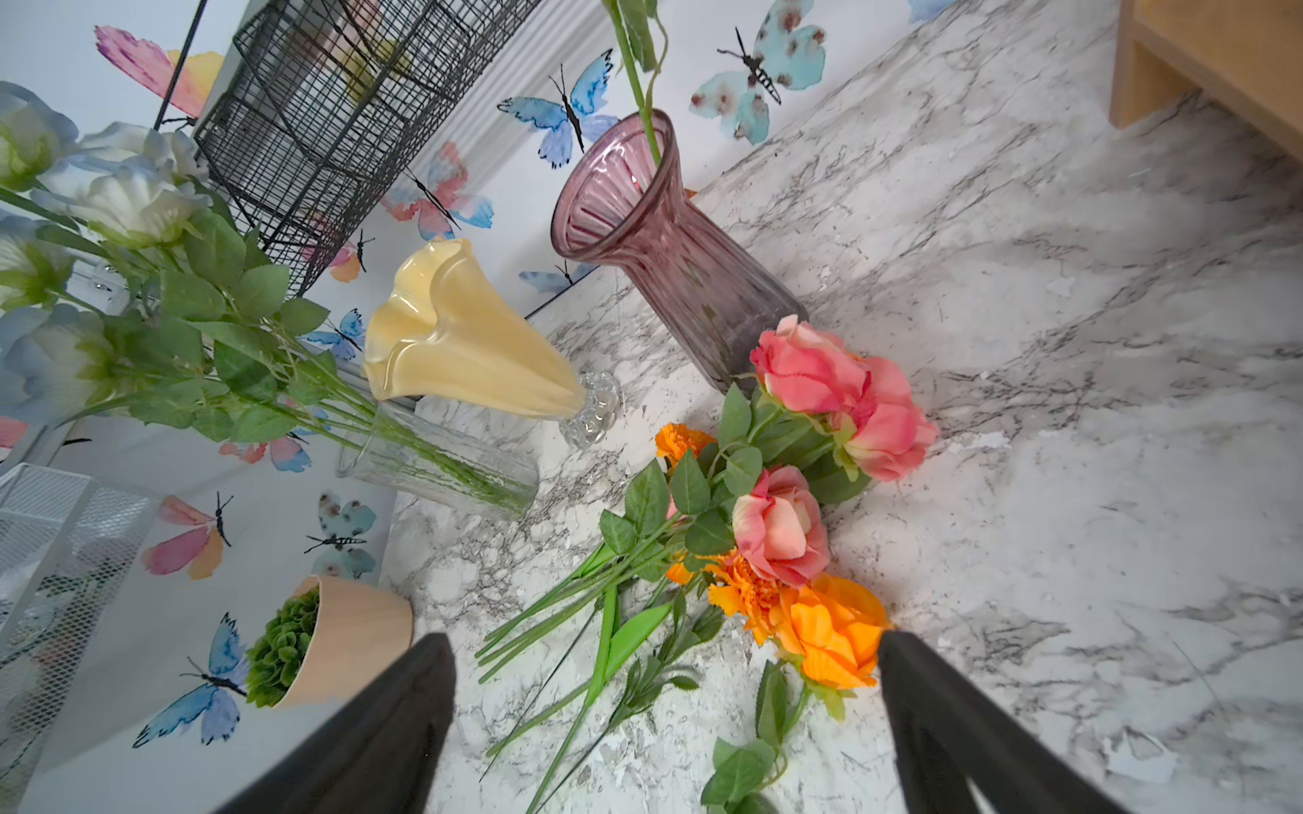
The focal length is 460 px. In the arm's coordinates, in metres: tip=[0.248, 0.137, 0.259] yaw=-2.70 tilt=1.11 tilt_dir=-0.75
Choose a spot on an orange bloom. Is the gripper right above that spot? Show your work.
Orange bloom: at (830, 620)
Going straight down, the gripper lands at: (912, 681)
Offset right in the picture ≈ -0.026 m
Offset up in the picture ≈ 0.028 m
Picture right, in the arm's axes = (cos(yaw), sin(yaw)) = (cos(-2.70), sin(-2.70)) = (-0.904, -0.427)
Picture up, in the arm's axes = (-sin(yaw), cos(yaw)) = (0.427, -0.904)
Move = offset right · picture right + offset up · picture up = -0.026 · (-0.904, -0.427) + 0.028 · (0.427, -0.904) = (0.035, -0.014) m
Target = tip + move = (0.248, 0.137) + (0.035, -0.014) = (0.283, 0.123) m
Length of the move = √(0.035² + (-0.014)²) = 0.038 m
Lined up (within 0.02 m)? 0.038 ≥ 0.02, so no
